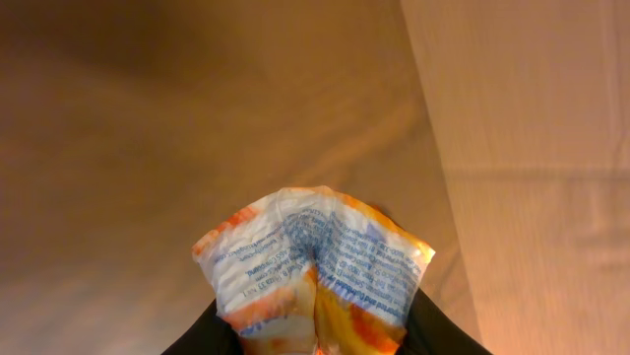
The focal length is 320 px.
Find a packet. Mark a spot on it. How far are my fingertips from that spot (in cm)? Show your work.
Where the fingertips would meet: at (311, 293), depth ~ 9.5 cm
Packet: at (313, 266), depth ~ 7.1 cm
Ahead = object depth - fingertip depth = 7.1 - 9.5 = -2.4 cm
Right of the fingertips ~ 0.0 cm
Down from the fingertips ~ -1.5 cm
Straight-line distance = sqrt(ahead**2 + right**2 + down**2) = sqrt((-2.4)**2 + 0.0**2 + (-1.5)**2) = 2.8 cm
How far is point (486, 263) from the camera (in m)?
0.43
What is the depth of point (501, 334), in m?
0.45
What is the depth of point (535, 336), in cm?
41.8
